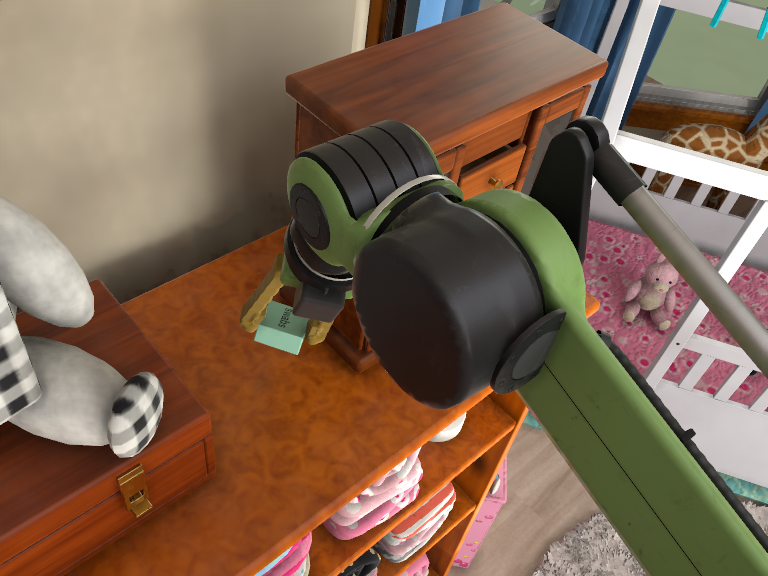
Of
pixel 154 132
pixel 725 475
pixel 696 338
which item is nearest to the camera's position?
pixel 154 132

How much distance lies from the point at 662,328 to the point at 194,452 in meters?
2.248

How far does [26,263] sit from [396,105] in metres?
0.327

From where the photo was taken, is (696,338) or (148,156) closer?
(148,156)

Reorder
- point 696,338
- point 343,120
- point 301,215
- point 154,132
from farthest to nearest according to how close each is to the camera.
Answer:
point 696,338 → point 154,132 → point 343,120 → point 301,215

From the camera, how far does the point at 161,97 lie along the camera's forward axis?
79.0 centimetres

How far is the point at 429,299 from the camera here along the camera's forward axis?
0.346 m

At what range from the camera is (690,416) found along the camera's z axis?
7.443 feet

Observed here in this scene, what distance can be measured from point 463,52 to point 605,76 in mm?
2590

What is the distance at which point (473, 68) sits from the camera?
69.6 cm

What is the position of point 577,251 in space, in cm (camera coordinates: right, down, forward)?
(11.0, -2.1, 40.7)

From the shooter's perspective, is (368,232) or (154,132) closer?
(368,232)

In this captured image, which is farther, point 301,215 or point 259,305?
point 259,305

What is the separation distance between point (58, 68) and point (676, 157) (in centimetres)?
141.2

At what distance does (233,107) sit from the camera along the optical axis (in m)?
0.871

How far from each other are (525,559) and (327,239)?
6.488 feet

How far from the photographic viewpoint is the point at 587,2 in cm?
267.8

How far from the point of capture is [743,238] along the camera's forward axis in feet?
5.792

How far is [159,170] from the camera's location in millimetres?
853

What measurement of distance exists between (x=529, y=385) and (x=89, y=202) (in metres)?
0.598

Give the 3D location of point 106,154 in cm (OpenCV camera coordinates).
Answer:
(-30.5, -14.7, 78.7)

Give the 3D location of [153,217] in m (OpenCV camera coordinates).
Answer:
(-0.288, -0.088, 0.893)

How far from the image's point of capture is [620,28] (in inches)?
115.28
